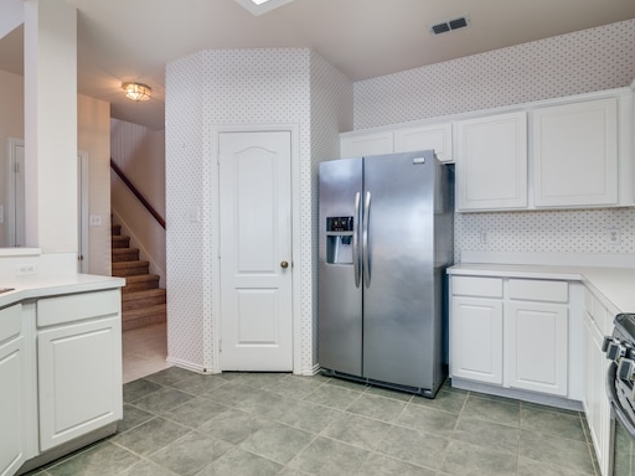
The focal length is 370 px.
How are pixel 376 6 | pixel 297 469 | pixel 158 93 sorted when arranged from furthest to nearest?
1. pixel 158 93
2. pixel 376 6
3. pixel 297 469

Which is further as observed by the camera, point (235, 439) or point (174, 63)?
point (174, 63)

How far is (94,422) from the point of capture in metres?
1.97

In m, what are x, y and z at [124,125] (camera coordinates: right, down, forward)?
(-3.31, -1.93, 6.18)

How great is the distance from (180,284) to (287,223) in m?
1.13

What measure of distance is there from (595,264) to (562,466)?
154cm

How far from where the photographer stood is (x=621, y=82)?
9.24 ft

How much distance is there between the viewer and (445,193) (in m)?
2.95

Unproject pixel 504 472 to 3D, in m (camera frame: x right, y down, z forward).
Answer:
(0.91, 1.14, 1.87)

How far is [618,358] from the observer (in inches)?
46.6

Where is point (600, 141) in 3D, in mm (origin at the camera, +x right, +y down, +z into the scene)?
(1928, -658, 2589)

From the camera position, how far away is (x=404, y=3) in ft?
8.23

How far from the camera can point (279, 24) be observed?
8.92ft

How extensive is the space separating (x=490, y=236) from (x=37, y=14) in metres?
3.66

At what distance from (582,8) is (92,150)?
4.71 meters

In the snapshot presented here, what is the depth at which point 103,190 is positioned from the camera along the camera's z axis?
14.0ft

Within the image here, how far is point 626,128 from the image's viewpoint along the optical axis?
2517 mm

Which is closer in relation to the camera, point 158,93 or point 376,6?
point 376,6

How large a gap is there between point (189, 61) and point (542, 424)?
3777mm

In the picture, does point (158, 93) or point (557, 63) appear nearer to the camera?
point (557, 63)

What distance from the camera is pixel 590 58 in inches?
114

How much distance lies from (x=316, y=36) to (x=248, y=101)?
753 mm

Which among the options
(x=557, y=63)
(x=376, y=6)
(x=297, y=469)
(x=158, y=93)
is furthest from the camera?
(x=158, y=93)
